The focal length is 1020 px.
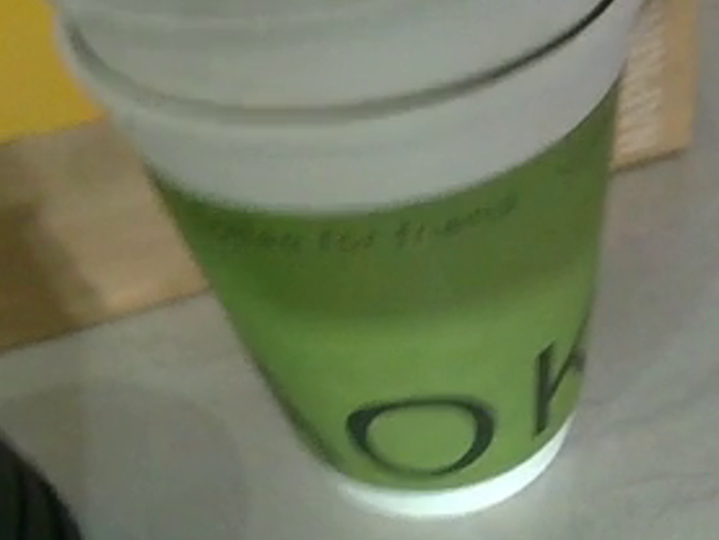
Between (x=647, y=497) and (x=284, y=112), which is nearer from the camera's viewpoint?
(x=284, y=112)

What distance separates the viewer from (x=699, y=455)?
0.207 m

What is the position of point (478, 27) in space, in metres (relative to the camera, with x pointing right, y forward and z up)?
(0.014, 0.118, 0.027)

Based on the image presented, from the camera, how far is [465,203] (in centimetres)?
13.9

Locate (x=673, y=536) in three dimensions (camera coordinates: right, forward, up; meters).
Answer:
(0.063, 0.196, -0.053)

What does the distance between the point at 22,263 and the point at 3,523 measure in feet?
0.300

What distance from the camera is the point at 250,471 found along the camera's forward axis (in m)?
0.226

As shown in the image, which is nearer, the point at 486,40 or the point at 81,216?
the point at 486,40

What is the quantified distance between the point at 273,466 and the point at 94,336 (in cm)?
6.7

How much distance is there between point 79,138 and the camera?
0.767 feet

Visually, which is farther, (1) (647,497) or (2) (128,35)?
(1) (647,497)

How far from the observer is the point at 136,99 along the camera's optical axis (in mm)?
136

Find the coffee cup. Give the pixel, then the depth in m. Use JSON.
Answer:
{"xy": [411, 297], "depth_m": 0.152}

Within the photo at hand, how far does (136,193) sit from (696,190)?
14.2cm

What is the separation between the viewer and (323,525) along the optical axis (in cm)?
21.3

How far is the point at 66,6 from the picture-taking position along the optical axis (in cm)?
13.0

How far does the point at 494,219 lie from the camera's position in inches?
5.65

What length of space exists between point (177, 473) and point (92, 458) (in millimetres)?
22
